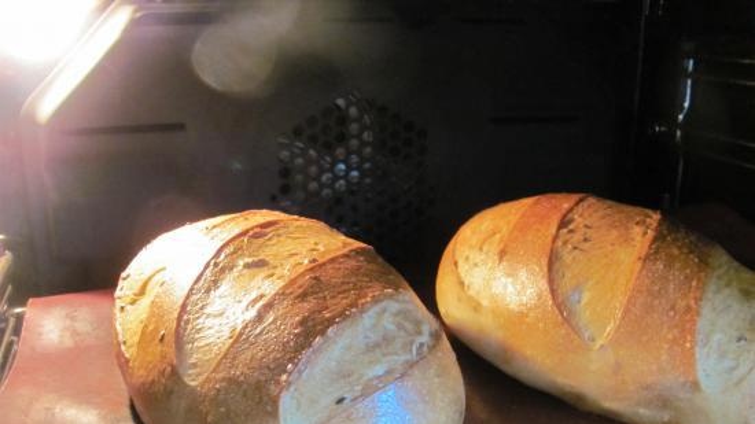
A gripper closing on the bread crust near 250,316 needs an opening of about 118 millimetres.
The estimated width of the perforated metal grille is 113 millimetres.
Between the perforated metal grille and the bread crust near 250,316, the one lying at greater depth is the perforated metal grille.
